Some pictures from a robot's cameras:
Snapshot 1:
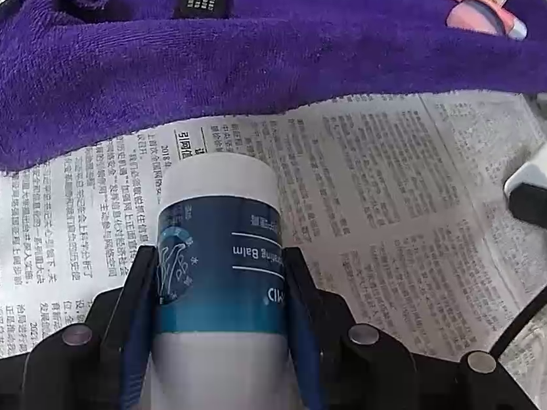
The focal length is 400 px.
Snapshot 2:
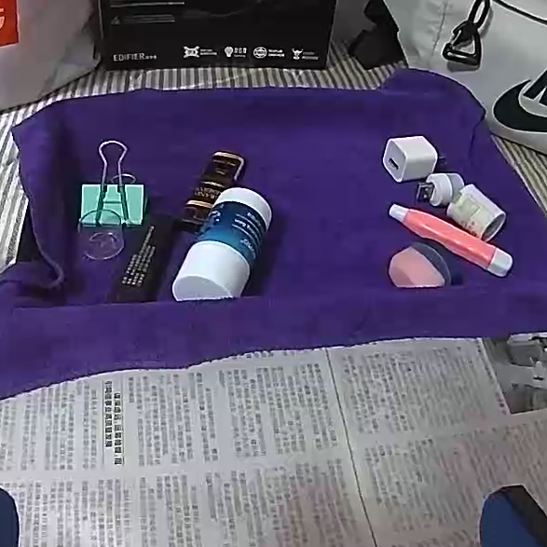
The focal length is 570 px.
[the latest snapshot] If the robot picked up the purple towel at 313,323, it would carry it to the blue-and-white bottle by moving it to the left in the frame.
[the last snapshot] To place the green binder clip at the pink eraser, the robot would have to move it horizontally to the right in the image.
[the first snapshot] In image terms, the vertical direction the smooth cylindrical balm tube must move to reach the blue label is up.
